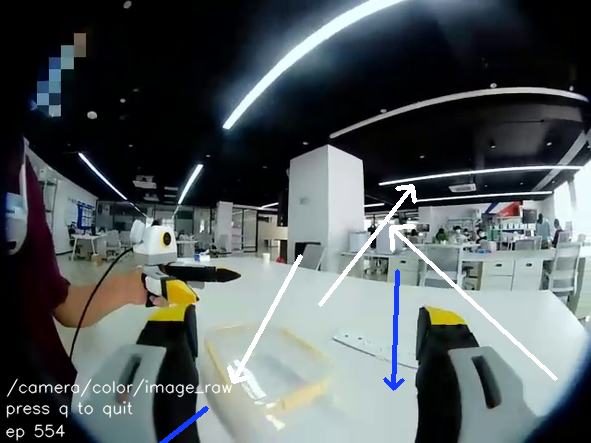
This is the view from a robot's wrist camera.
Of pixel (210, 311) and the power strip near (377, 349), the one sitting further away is pixel (210, 311).
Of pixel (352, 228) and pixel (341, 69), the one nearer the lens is pixel (341, 69).
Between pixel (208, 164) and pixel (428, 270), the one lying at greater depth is pixel (208, 164).
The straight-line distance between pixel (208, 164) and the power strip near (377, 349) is 4.9m.
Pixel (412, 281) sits 2.0m from the camera.
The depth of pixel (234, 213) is 6.4m.
